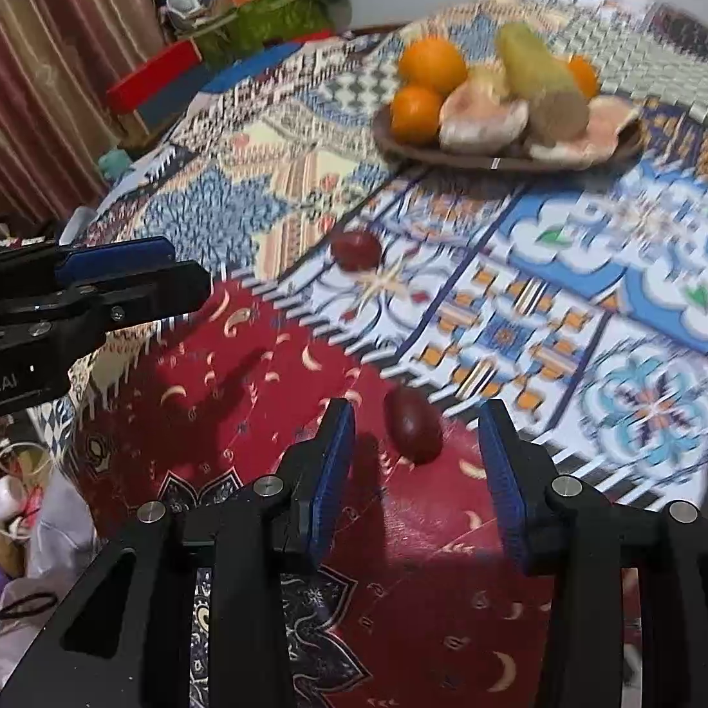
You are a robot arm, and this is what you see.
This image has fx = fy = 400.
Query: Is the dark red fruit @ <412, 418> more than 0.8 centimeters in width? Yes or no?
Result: yes
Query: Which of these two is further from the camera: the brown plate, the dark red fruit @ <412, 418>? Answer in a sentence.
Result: For the brown plate versus the dark red fruit @ <412, 418>, the deeper object is the brown plate.
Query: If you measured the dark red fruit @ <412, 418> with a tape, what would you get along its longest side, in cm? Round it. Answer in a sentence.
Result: The estimate for the length of the dark red fruit @ <412, 418> is 3 centimeters.
